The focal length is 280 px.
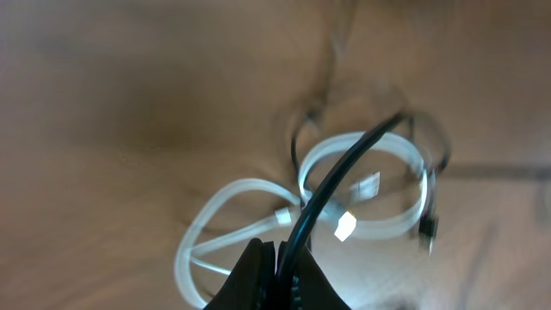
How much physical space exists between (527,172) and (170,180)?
14.84 inches

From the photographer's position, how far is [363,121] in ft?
0.965

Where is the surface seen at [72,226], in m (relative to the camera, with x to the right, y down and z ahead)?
(-0.187, 0.065, 0.252)

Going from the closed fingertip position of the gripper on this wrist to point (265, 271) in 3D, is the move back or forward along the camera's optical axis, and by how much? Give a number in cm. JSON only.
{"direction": "back", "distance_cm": 1.8}

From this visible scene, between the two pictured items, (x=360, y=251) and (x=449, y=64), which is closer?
(x=360, y=251)

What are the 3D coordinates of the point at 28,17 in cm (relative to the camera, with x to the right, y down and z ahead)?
(-25.1, -13.9, 28.0)

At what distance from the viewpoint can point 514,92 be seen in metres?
0.317

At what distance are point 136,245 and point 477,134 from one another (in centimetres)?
36.8

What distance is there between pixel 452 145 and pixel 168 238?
30.6 cm

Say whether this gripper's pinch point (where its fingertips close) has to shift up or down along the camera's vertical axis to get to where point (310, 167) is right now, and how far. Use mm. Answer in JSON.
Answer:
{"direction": "up", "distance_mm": 22}

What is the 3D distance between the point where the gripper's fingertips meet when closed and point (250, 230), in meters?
0.177

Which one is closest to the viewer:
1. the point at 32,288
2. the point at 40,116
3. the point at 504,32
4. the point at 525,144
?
the point at 32,288

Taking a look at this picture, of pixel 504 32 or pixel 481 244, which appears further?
pixel 504 32

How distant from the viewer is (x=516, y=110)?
314 mm

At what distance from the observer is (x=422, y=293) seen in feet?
0.890

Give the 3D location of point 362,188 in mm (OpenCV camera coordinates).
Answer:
(85, 33, 283)

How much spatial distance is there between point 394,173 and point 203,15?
0.857 ft

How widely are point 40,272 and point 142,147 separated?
0.138 meters

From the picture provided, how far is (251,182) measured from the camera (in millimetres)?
273

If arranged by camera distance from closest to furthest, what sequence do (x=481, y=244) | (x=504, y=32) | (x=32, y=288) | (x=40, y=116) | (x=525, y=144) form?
(x=32, y=288), (x=40, y=116), (x=481, y=244), (x=525, y=144), (x=504, y=32)

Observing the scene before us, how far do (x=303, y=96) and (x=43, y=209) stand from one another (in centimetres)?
26.8

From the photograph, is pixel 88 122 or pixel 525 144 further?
pixel 525 144

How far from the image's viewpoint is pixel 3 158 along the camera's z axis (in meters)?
0.256

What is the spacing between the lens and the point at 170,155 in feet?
0.887

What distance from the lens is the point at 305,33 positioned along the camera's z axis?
30.4 cm

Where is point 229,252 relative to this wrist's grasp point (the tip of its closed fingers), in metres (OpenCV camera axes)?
(-0.044, 0.057, 0.166)

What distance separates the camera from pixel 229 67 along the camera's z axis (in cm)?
29.0
